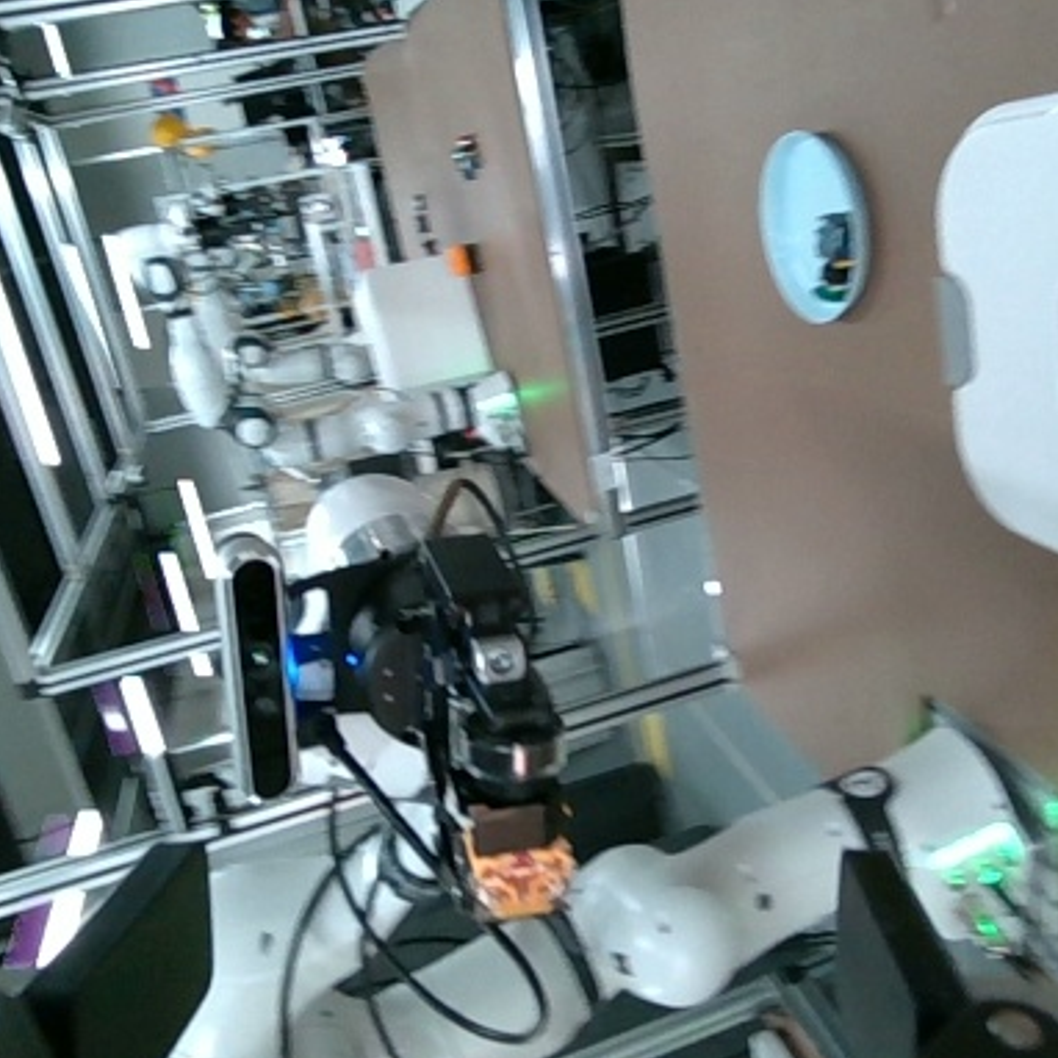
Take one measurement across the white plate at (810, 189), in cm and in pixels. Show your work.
True size ≈ 18.4 cm
Edges: (814, 134), (814, 322)
Size in the image = 322 - 134 = 188 px
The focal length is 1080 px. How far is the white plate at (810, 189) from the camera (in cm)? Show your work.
Depth = focal length × true size / size in the image = 1080 × 18.4 / 188 = 105.7 cm
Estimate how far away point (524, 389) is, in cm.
266.3
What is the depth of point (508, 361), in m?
2.814
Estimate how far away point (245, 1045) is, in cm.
67.7
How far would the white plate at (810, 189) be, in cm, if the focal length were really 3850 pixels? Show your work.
Depth = focal length × true size / size in the image = 3850 × 18.4 / 188 = 376.8 cm
